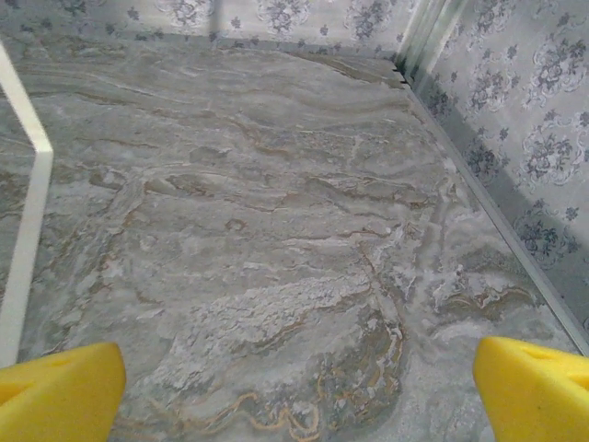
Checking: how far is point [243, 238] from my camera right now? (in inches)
10.4in
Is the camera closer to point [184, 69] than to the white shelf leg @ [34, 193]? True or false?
false
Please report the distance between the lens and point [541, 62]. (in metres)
0.355m
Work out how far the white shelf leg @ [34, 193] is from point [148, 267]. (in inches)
4.0in
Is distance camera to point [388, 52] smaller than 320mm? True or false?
false
